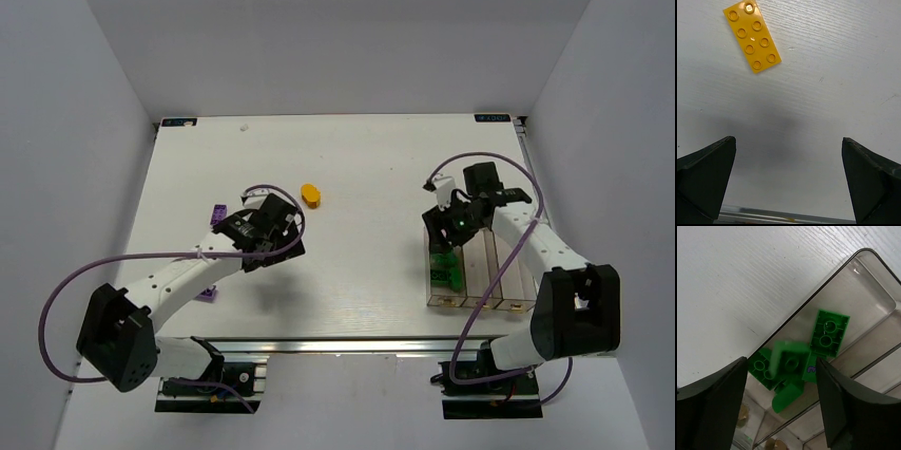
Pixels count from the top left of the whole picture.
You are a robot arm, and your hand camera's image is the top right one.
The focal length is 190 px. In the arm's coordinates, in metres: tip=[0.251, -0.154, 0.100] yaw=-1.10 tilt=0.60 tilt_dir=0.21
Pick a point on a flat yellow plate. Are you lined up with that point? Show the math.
Flat yellow plate: at (751, 37)
Where the gripper would land if lowered vertically: (778, 111)
Offset right in the picture ~ -0.025 m
Offset up in the picture ~ 0.081 m
Picture right, in the arm's axes = (cos(yaw), sin(yaw)) = (cos(-1.10), sin(-1.10)) = (0.454, -0.891)
Picture up, in the arm's axes = (-sin(yaw), cos(yaw)) = (0.891, 0.454)
Move = offset right * picture right + offset up * picture up = -0.025 * (0.454, -0.891) + 0.081 * (0.891, 0.454) = (0.061, 0.059) m
Target = tip + move = (0.251, -0.154) + (0.061, 0.059) = (0.312, -0.095) m
Distance to move = sqrt(0.061**2 + 0.059**2) = 0.085 m
Lined up (within 0.02 m)? 0.085 >= 0.02, so no
